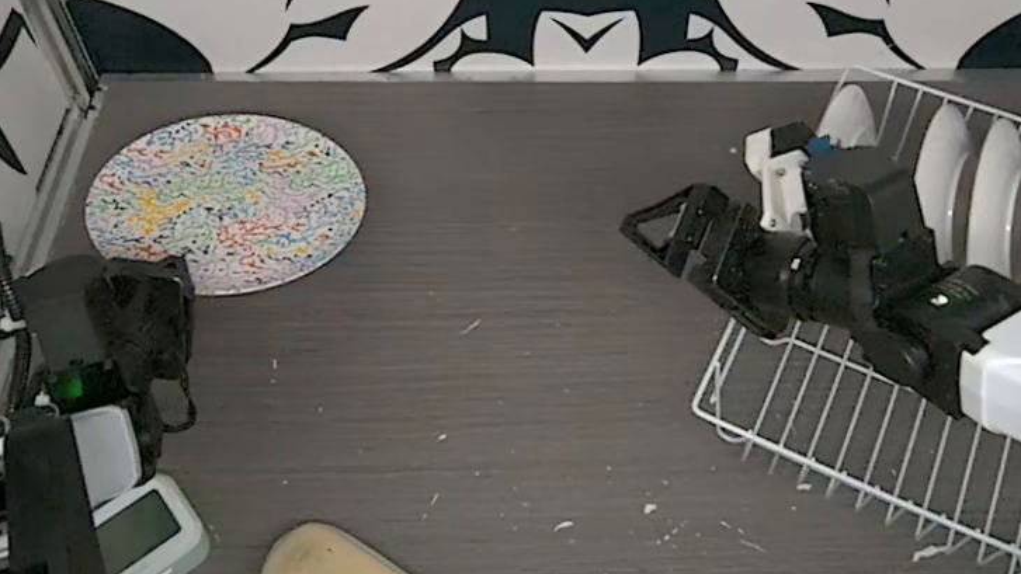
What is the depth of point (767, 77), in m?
1.286
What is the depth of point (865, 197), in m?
0.635
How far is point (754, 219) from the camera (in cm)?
74.9
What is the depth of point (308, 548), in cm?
85.1
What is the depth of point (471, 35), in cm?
125.0
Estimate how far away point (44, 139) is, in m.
1.263
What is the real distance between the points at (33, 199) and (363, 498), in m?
0.553
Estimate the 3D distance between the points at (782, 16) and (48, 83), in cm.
86.8
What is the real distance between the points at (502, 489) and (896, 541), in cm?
33.2
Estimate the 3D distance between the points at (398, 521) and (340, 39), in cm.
58.5
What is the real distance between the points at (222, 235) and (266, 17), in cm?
34.1
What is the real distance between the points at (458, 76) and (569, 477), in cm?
53.3
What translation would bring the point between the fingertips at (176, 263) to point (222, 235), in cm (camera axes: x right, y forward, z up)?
3.1, 3.6, 2.4
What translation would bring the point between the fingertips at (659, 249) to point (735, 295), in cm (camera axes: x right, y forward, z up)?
4.3, -9.2, -2.7
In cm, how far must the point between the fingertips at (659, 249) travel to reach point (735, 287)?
10.6
